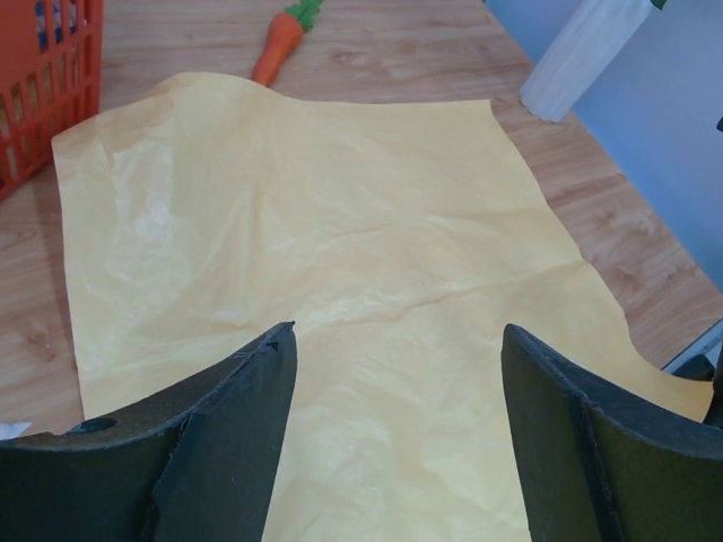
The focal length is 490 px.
Depth to the spot at pixel (601,234), please. (Unit: centimeters)
=> 64.6
34 cm — is the spot at pixel (438,125) closer than that to the camera? (Y/N)
=> N
I'd like to know which is nearer the camera: the spot at pixel (88,35) or the spot at pixel (465,290).
=> spot at pixel (88,35)
From where this photo was taken, how far away is the spot at pixel (427,377)? (Unit: centimeters)
=> 45.5
